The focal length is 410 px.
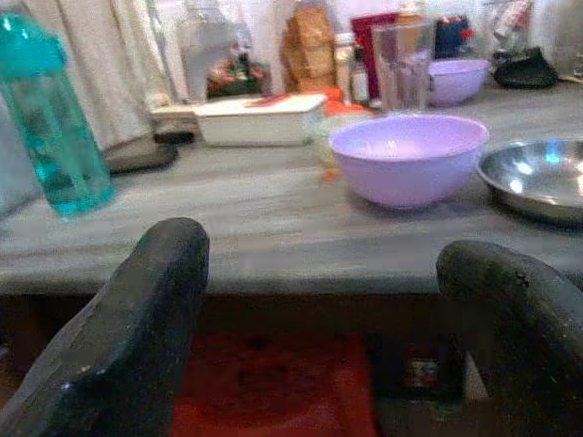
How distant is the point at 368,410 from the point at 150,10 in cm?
91.2

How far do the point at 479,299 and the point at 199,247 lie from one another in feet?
0.204

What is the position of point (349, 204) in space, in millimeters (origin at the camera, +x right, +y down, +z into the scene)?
(58, -14, 403)

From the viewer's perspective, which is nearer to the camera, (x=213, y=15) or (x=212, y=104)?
(x=212, y=104)

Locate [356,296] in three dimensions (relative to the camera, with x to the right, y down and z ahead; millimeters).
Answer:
(50, 60, 313)

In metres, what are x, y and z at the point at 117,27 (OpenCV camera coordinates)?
(-0.387, -0.426, 0.914)

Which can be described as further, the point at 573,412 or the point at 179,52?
the point at 179,52

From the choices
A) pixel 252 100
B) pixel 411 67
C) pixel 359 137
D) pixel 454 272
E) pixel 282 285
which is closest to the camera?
pixel 454 272

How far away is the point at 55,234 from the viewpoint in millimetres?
450

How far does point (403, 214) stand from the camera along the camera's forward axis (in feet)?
1.206

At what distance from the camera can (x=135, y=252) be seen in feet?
0.271

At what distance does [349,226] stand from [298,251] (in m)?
0.056

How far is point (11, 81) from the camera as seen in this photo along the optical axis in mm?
430

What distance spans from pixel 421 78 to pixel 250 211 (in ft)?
1.005

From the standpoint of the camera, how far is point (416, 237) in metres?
0.330

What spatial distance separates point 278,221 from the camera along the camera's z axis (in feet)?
1.294

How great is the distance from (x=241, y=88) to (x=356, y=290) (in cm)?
57.9

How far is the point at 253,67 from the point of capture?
2.596 feet

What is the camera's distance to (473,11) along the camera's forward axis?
0.791 m

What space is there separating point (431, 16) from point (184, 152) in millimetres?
548

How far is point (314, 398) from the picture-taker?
1.744 ft

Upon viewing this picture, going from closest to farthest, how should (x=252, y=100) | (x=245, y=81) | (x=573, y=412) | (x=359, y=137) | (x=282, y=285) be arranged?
(x=573, y=412), (x=282, y=285), (x=359, y=137), (x=252, y=100), (x=245, y=81)
